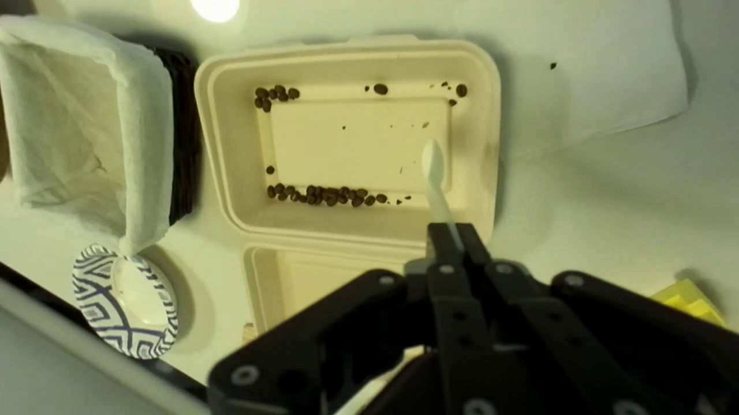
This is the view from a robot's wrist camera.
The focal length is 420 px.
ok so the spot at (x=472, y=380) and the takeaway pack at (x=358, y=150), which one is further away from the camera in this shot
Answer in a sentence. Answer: The takeaway pack at (x=358, y=150) is deeper.
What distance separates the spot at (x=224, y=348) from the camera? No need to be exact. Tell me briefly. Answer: Estimated at 0.51 m.
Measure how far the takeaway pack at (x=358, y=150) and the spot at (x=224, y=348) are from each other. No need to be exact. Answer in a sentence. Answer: It's about 0.31 m.
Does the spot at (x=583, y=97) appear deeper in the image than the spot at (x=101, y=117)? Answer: No.
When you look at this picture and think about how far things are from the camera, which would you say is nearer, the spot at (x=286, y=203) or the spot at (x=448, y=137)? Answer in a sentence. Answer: The spot at (x=448, y=137) is the nearer one.
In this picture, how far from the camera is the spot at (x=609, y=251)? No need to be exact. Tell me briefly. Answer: Around 0.32 m.
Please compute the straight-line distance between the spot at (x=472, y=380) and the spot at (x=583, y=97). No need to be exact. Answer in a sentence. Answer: My estimate is 0.28 m.
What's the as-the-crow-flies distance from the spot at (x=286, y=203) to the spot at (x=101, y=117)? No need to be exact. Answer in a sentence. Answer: It's about 0.21 m.
